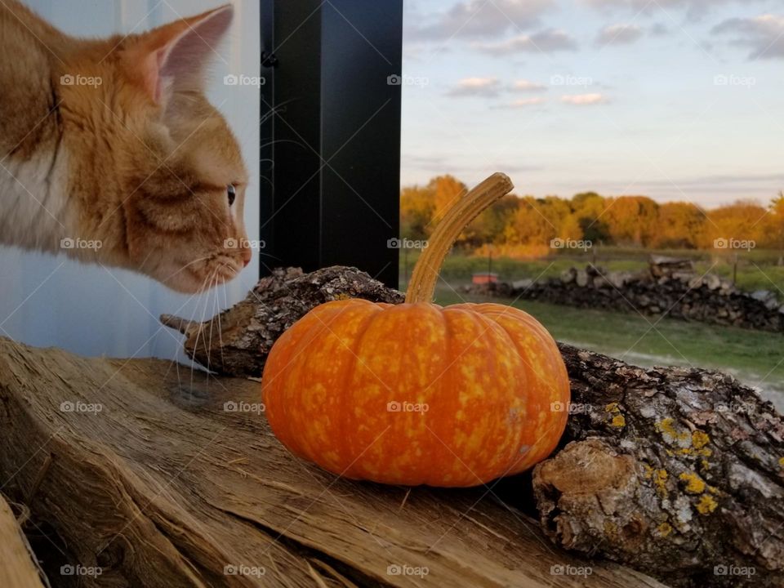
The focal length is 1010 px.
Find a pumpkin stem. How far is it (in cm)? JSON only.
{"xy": [452, 234], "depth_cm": 33.0}
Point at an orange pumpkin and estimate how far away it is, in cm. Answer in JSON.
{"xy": [420, 382], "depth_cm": 29.9}
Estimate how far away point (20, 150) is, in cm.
38.6
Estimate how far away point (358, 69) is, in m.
0.462
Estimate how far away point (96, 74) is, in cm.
39.7
